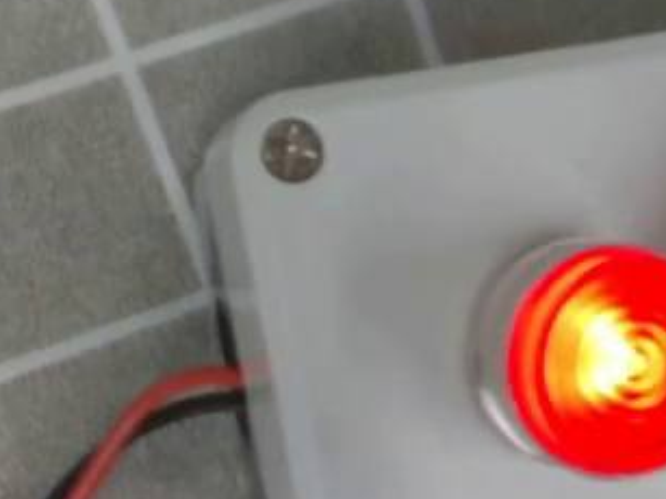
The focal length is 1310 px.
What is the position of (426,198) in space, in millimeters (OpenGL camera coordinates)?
(10, 6, -146)

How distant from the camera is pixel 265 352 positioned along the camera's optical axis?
14.7 centimetres

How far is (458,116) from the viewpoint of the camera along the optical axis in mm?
147

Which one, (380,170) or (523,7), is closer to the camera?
(380,170)

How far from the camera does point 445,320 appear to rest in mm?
146

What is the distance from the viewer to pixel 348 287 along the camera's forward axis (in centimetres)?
14.4

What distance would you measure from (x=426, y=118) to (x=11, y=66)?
0.083m

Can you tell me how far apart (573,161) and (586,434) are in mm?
33

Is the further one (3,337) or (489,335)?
(3,337)

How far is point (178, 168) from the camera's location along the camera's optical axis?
20.7 cm

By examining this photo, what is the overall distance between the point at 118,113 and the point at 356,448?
0.083m

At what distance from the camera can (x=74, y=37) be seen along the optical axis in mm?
205

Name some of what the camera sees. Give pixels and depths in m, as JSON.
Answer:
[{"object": "lit red button", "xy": [617, 359], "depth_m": 0.134}]

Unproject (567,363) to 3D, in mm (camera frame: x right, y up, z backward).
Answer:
(24, -12, -134)

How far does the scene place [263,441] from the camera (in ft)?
0.540

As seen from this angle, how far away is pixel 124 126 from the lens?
20.6 centimetres

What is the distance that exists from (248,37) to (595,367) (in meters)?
0.096
